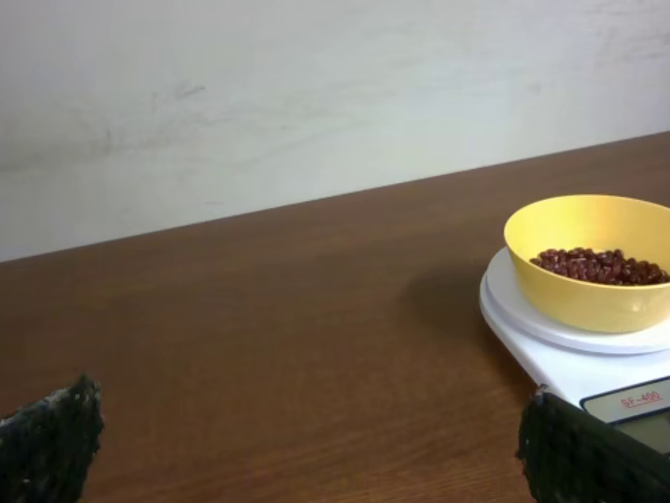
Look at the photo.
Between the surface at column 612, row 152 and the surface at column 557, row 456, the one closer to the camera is the surface at column 557, row 456.
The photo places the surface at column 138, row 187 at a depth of 57.9cm.
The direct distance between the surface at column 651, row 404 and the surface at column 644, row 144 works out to 52.9cm.
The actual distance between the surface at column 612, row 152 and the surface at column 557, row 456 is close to 68.5cm.
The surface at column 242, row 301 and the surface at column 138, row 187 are 24.9cm apart.
